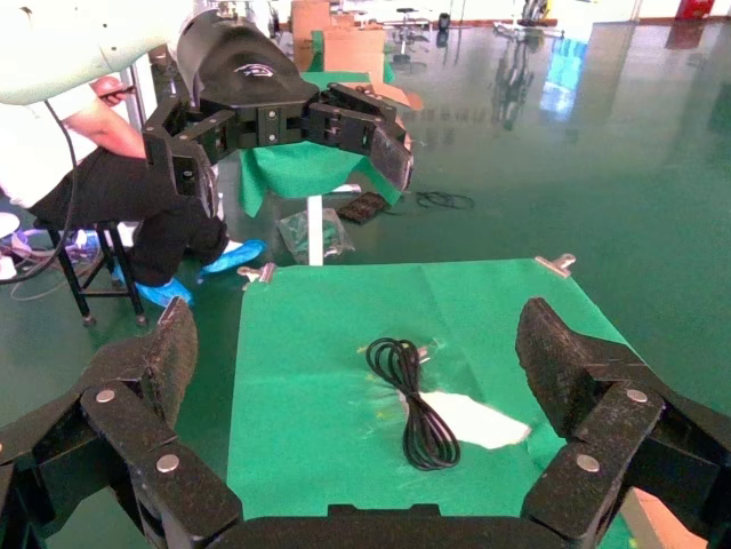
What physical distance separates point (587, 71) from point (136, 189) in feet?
7.734

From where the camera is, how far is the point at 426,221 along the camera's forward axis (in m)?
1.133

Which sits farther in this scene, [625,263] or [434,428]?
[625,263]

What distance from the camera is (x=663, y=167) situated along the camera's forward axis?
4.748 ft

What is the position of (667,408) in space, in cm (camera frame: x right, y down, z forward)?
(6.0, 2.7, 10.4)

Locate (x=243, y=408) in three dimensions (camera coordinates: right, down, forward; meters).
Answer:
(-0.160, 0.176, 0.640)

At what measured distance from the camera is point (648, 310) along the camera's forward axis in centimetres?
87.9

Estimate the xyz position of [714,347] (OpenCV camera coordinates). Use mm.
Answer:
(531, 111, 804)

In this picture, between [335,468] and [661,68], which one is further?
[661,68]

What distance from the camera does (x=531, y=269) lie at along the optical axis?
3.127 ft

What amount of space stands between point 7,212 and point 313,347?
890mm

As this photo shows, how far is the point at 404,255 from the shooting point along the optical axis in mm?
1000

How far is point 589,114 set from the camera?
1.864 metres

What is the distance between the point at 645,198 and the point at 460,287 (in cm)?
66.8

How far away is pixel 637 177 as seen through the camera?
54.34 inches

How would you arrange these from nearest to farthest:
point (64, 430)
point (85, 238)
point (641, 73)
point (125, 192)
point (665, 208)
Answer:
point (64, 430) < point (125, 192) < point (85, 238) < point (665, 208) < point (641, 73)

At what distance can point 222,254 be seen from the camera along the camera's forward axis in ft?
3.078

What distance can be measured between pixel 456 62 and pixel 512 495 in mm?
2482

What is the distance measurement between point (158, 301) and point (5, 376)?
253 mm

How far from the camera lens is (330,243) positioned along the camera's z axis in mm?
1031

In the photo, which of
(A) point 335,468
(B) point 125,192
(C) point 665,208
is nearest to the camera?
(A) point 335,468

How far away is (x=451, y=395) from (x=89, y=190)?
622mm

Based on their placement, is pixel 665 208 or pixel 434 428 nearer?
pixel 434 428
